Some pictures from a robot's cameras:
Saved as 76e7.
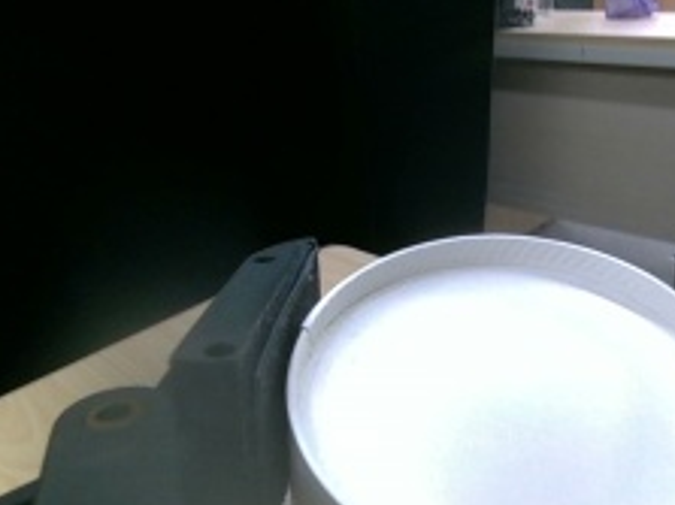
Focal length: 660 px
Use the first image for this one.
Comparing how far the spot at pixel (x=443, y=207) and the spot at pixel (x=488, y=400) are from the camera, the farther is the spot at pixel (x=443, y=207).
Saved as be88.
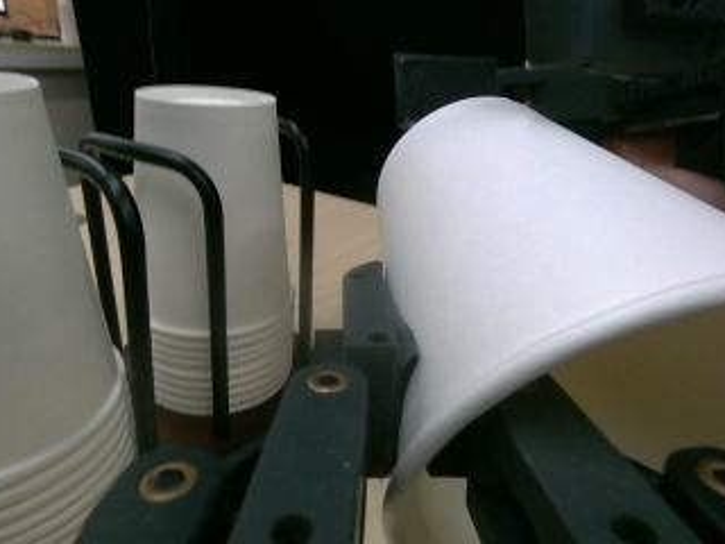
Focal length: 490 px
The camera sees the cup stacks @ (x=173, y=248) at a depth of 0.19 m.
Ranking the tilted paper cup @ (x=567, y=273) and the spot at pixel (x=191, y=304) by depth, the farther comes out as the spot at pixel (x=191, y=304).
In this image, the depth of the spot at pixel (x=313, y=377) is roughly 0.07 m.
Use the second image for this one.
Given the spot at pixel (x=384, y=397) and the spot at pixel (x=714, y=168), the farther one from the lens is the spot at pixel (x=714, y=168).
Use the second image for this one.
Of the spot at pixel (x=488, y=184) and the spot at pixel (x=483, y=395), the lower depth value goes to the spot at pixel (x=483, y=395).
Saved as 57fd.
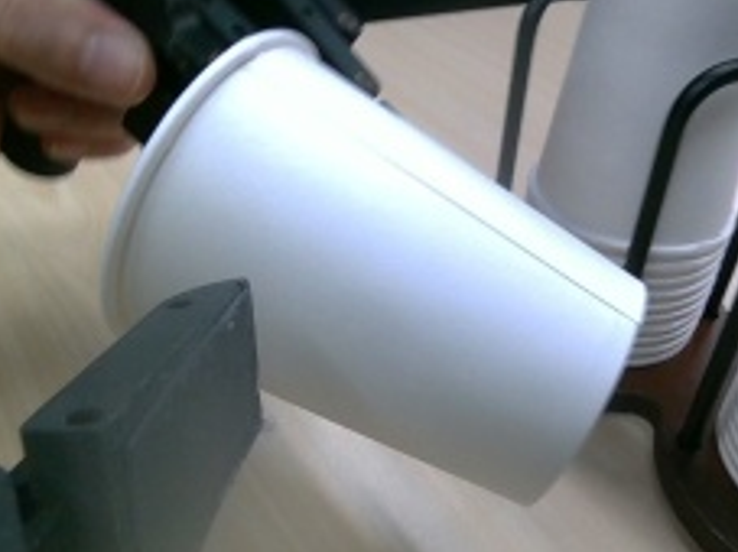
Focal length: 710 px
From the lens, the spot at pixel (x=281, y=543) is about 0.21 m away.
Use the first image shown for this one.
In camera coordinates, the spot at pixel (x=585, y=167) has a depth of 1.59 m.
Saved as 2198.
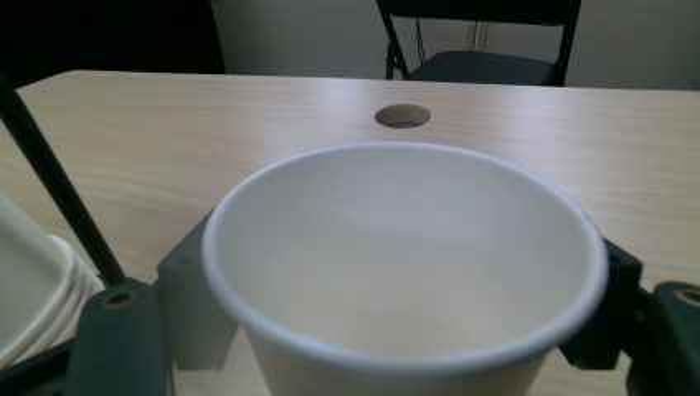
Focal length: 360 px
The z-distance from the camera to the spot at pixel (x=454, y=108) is 0.32 m.
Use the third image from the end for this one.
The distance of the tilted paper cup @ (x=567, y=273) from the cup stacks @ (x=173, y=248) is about 0.16 m.
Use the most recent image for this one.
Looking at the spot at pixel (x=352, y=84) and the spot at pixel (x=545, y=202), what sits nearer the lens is the spot at pixel (x=545, y=202).
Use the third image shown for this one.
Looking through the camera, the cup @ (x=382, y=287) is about 0.13 m away.
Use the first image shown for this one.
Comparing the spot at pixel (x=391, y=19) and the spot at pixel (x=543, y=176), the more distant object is the spot at pixel (x=543, y=176).
